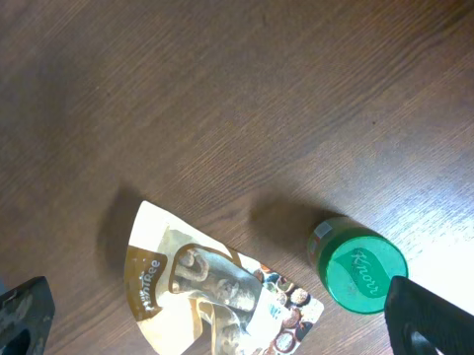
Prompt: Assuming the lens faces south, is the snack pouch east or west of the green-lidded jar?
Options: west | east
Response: east

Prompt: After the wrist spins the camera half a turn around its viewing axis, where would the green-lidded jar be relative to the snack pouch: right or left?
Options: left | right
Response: left

